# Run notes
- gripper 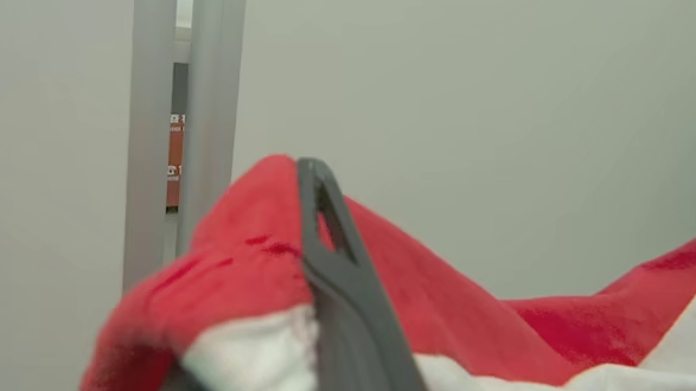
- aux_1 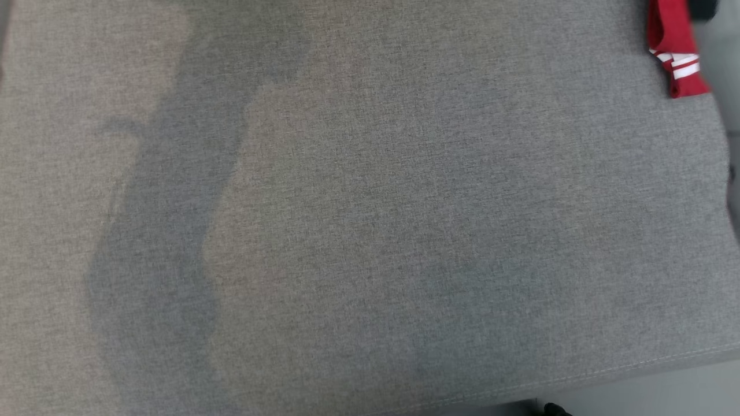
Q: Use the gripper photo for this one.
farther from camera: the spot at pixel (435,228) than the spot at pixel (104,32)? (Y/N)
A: Y
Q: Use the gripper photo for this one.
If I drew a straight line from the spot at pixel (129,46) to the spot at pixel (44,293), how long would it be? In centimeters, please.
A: ~17.7 cm
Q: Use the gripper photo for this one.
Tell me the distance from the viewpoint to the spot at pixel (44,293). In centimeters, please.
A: ~37.6 cm
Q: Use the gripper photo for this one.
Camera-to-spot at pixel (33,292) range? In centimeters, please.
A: ~37.1 cm
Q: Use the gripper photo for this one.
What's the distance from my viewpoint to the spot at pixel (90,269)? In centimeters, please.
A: ~39.2 cm
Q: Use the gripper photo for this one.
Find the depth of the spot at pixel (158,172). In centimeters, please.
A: ~40.3 cm
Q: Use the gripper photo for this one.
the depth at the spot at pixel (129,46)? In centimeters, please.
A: ~36.8 cm
